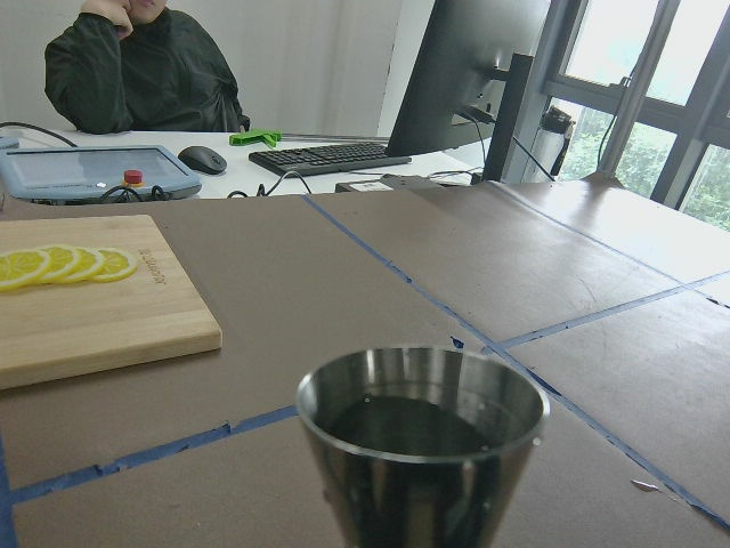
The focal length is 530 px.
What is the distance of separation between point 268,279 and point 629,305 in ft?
1.439

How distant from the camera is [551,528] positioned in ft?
1.090

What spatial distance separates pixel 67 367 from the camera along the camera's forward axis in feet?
1.197

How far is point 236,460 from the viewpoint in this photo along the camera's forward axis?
33.4 cm

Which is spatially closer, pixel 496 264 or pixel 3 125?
pixel 496 264

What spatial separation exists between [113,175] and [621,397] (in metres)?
0.848

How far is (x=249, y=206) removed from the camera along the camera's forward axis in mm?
710

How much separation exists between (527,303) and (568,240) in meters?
0.265

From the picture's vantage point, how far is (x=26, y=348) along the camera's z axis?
1.192 ft

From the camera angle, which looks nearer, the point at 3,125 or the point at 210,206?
the point at 210,206

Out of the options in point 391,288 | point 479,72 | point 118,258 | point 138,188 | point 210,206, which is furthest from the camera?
point 479,72

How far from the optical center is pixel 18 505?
0.923 ft

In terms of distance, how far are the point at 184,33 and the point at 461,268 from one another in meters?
1.197

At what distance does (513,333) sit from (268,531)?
1.078 feet

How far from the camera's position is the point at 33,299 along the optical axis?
0.413m

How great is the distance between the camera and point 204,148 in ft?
3.660

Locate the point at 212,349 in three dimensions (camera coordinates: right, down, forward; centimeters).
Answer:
(-12.3, 5.9, 42.6)

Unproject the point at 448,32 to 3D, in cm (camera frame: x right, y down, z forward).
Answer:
(13.6, -40.0, 86.8)

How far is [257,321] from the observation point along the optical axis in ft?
1.559

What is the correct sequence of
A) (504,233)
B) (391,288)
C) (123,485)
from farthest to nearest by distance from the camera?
(504,233) → (391,288) → (123,485)

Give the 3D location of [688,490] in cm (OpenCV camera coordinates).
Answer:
(23.4, 15.5, 38.3)

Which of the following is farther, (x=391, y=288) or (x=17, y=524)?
(x=391, y=288)

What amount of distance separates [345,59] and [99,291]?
224.5cm
